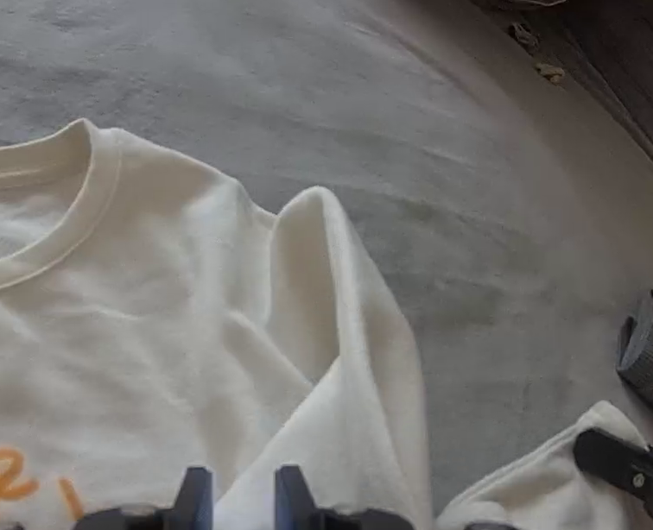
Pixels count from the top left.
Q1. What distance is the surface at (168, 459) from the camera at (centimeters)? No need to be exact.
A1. 20 cm.

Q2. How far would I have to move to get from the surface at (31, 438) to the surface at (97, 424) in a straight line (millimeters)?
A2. 24 mm.

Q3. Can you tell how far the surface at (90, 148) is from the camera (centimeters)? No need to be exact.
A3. 26 cm.

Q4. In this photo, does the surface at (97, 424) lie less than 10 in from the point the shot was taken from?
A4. Yes.

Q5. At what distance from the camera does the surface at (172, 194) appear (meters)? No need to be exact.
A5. 0.27 m.

